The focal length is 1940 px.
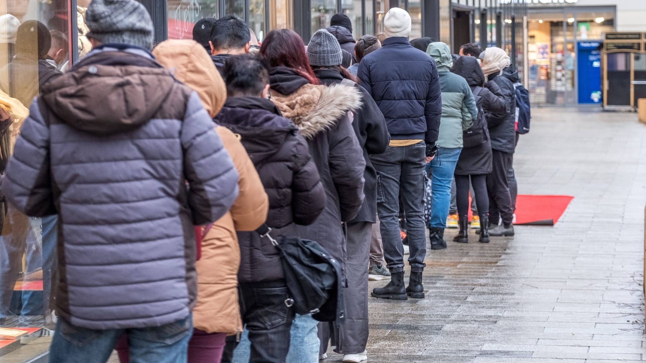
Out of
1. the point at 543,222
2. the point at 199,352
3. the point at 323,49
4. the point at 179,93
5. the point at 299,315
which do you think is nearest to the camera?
the point at 179,93

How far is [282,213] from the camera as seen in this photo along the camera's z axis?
7.54 metres

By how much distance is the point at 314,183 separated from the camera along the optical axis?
7.47 meters

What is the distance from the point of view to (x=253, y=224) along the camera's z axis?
22.1 feet

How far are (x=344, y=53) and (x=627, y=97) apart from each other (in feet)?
188

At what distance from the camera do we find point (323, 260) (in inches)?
299

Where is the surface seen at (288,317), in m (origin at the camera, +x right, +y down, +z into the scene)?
(-0.14, 0.54, 7.63)

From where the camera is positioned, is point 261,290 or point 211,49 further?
point 211,49

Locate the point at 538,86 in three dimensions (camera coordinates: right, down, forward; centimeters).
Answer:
(883, -390, 7953)

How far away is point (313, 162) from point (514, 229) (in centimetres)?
1389

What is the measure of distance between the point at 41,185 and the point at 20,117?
186 inches

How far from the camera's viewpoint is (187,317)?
586 centimetres

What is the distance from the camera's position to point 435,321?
12.9 meters

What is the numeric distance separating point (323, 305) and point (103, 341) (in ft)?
7.17

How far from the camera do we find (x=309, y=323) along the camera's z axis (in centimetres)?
805

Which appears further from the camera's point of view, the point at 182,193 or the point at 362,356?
the point at 362,356

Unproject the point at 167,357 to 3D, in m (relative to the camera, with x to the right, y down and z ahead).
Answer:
(-0.47, 0.53, 5.86)

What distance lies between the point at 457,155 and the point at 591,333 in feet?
17.2

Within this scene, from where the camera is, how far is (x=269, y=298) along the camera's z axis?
24.7 ft

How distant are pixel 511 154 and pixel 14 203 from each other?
1465 cm

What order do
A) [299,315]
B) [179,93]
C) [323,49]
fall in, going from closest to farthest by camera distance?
[179,93], [299,315], [323,49]

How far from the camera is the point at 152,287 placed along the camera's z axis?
18.3ft

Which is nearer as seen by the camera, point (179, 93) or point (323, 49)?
point (179, 93)
